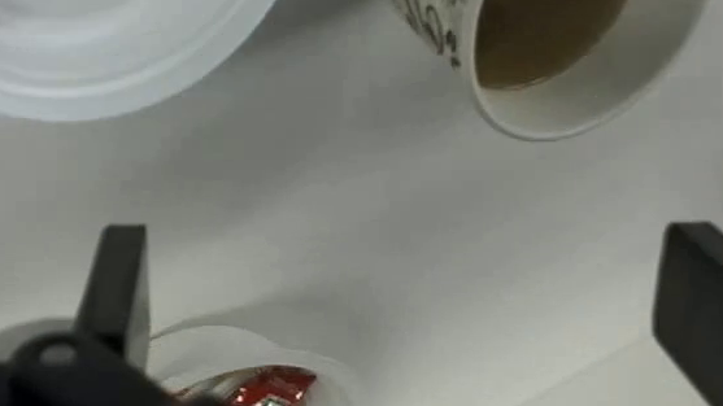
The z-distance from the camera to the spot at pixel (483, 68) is 313 millimeters.
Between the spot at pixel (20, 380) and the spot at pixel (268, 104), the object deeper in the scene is the spot at pixel (268, 104).
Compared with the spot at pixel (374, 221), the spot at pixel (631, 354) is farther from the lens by 196 millimeters.
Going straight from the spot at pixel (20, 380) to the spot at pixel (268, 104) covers 273 millimeters.
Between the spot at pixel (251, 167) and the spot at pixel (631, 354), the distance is 348 millimeters.
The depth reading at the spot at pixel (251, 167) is 389 millimeters.
